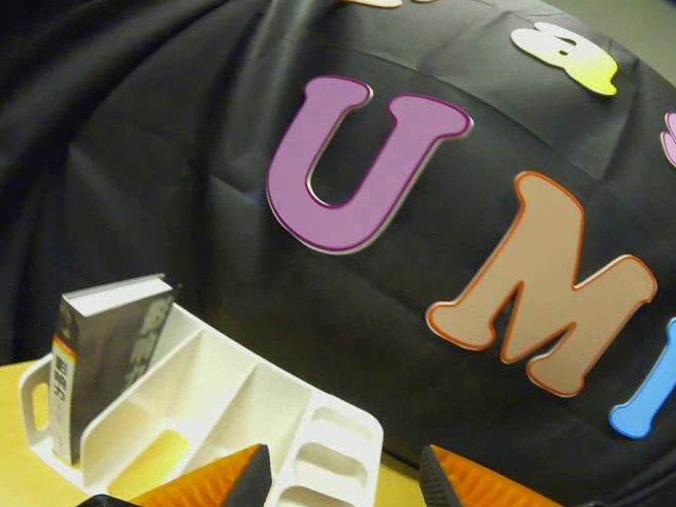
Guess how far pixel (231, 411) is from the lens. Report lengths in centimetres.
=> 34.6
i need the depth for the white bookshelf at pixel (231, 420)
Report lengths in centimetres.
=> 35.0
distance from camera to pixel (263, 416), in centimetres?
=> 35.5
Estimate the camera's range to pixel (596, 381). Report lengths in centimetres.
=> 37.9
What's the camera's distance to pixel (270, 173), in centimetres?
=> 48.0
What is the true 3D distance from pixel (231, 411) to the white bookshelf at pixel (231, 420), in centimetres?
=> 2.0
